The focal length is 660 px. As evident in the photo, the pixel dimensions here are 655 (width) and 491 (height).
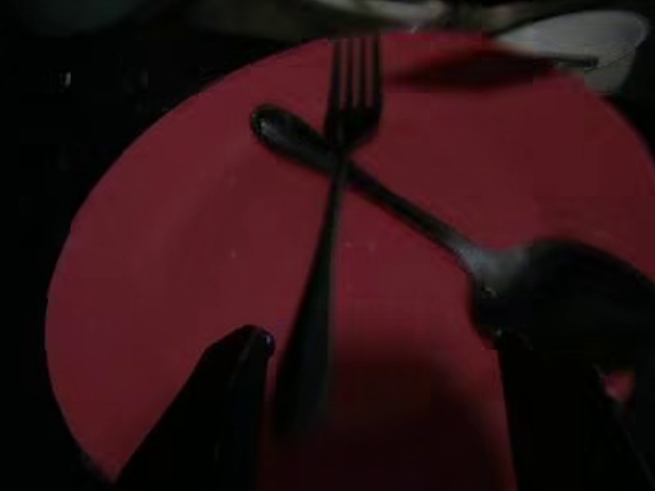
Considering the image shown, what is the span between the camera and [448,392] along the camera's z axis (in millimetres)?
184

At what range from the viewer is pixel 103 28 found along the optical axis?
0.40 meters

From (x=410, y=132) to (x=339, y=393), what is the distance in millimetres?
114

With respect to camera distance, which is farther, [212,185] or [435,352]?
[212,185]

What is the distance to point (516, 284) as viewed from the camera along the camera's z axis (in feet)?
0.64

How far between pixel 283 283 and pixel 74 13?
255 millimetres

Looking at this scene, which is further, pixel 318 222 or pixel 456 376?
pixel 318 222

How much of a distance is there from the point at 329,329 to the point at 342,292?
15 millimetres

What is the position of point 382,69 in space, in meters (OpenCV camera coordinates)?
(0.023, -0.073, 0.272)

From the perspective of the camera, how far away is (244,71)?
284 millimetres

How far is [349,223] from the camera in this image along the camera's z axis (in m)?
0.24

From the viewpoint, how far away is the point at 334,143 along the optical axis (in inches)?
10.22

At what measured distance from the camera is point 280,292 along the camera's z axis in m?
0.23

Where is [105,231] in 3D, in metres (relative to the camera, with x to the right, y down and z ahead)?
(-0.085, -0.005, 0.249)

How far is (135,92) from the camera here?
1.175ft

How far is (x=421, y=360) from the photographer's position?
0.638 feet

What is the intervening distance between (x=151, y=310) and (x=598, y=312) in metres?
0.15

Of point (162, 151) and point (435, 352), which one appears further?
point (162, 151)

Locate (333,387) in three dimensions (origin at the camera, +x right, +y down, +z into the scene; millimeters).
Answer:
(2, 42, 194)

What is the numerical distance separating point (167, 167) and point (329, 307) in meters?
0.10

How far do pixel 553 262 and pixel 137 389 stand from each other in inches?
5.28
